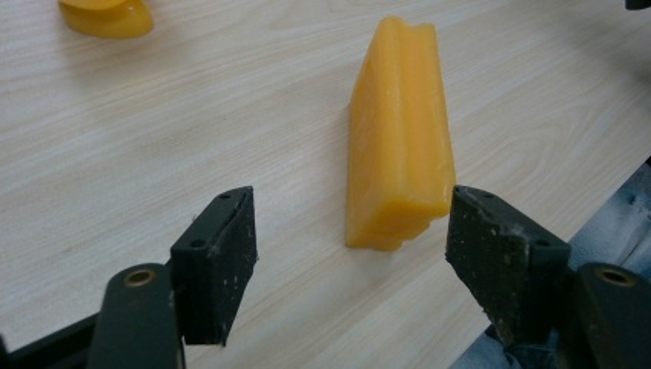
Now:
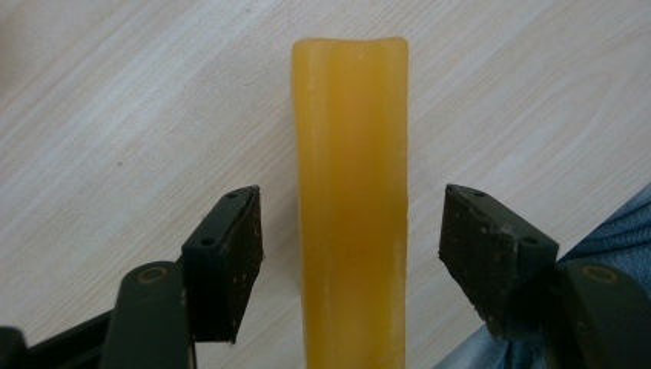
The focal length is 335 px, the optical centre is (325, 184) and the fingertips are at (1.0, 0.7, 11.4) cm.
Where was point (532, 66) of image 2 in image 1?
[493, 125]
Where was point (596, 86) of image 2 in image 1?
[536, 144]
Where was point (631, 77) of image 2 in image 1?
[555, 144]
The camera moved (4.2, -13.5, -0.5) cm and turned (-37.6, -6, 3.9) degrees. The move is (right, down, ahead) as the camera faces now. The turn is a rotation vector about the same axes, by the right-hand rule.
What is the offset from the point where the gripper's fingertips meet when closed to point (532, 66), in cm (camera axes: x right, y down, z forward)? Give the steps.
Same point in image 1: (493, 125)
Lens distortion: small
With the camera's turn undone = (493, 125) rotated by (37.6, 6, -3.9) degrees = (625, -229)
Parallax in y = -229 - 66 = -295 px
Pixels from centre = -229 - 184 = -413 px
Depth = (focal length * move down - pixels from centre * move ahead) / parallax = (335 * (-13.5) - (-413) * (-0.5)) / (-295) = (-4522.5 - 206.5) / (-295) = -4729 / (-295) = 16.0 cm
Right of the camera = (x - centre x) * depth / focal length = (532 - 325) * 16.0 / 335 = 9.9 cm
Down from the camera = (y - centre y) * depth / focal length = (66 - 184) * 16.0 / 335 = -5.6 cm
Offset = (right, down, depth) - fingertips = (9.9, -5.6, 16.0) - (1.0, 0.7, 11.4) = (8.9, -6.3, 4.6) cm
Between the fingers? no
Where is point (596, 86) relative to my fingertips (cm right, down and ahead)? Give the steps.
Same point in image 1: (536, 144)
Lens distortion: small
With the camera's turn undone = (536, 144) rotated by (37.6, 6, -3.9) degrees = (686, -195)
Parallax in y = -195 - 86 = -281 px
Pixels from centre = -195 - 184 = -379 px
Depth = (focal length * move down - pixels from centre * move ahead) / parallax = (335 * (-13.5) - (-379) * (-0.5)) / (-281) = (-4522.5 - 189.5) / (-281) = -4712 / (-281) = 16.8 cm
Right of the camera ≈ 13.8 cm
Down from the camera ≈ -5.0 cm
Offset = (right, down, depth) - fingertips = (13.8, -5.0, 16.8) - (1.0, 0.7, 11.4) = (12.8, -5.7, 5.4) cm
Between the fingers? no
